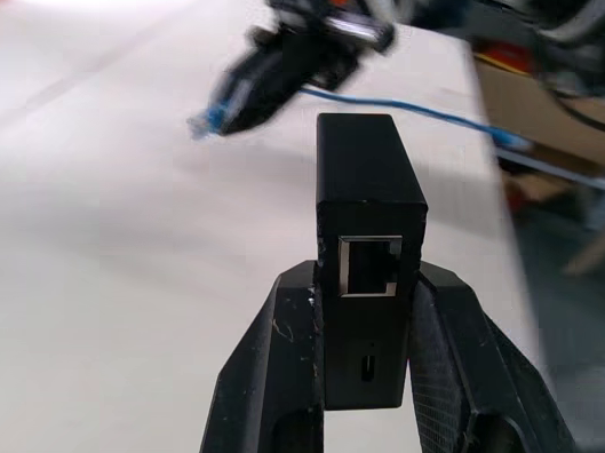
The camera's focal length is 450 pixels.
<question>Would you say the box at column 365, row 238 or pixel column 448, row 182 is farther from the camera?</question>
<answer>Pixel column 448, row 182.</answer>
